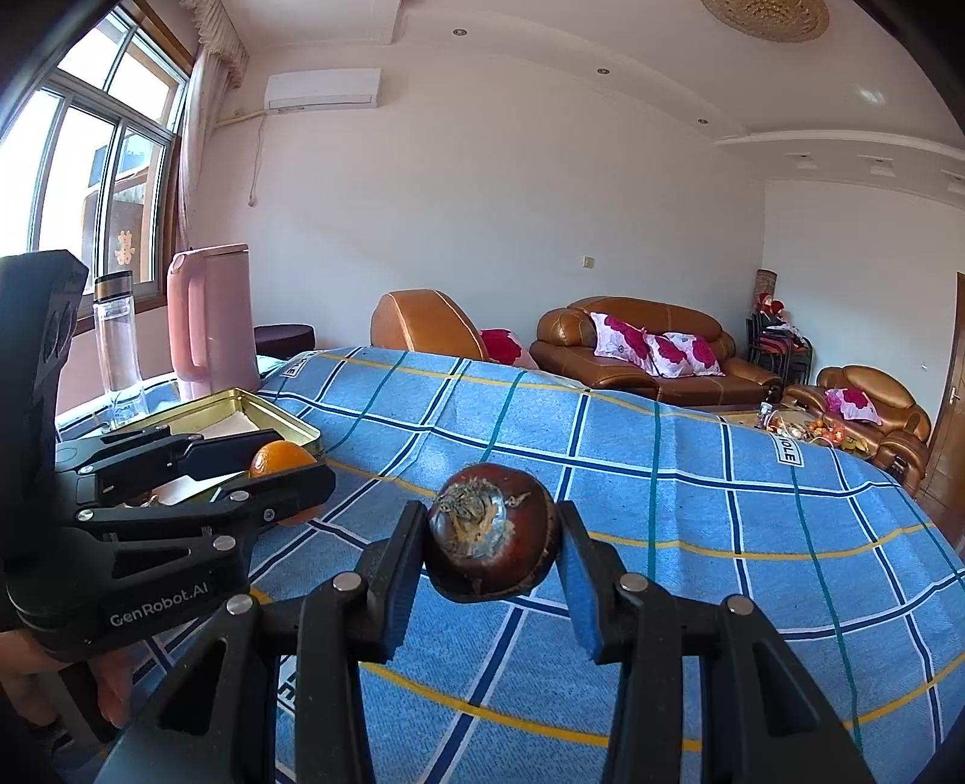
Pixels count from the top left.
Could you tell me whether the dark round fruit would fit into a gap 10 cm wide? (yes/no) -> Yes.
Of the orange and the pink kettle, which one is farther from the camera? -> The pink kettle.
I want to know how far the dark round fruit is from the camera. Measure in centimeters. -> 9.9 cm.
